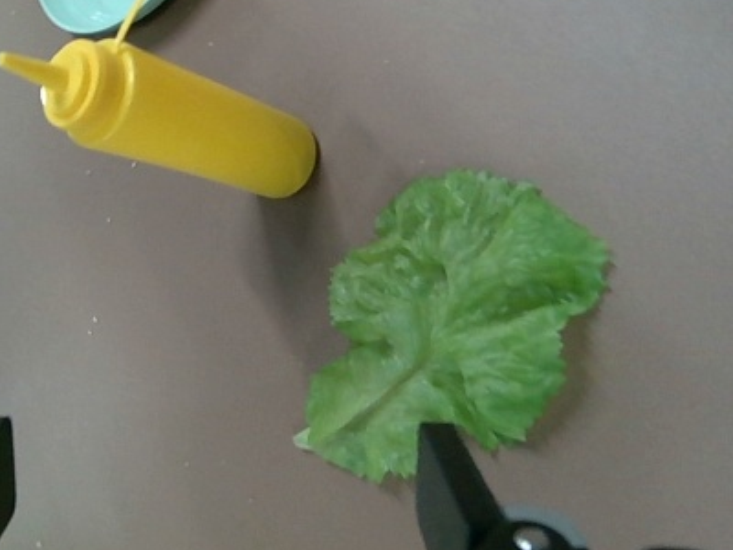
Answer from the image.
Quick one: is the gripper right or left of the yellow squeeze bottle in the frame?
right
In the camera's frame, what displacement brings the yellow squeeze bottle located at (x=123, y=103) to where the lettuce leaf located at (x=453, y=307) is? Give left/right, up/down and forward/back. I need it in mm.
right 141, down 87, forward 26
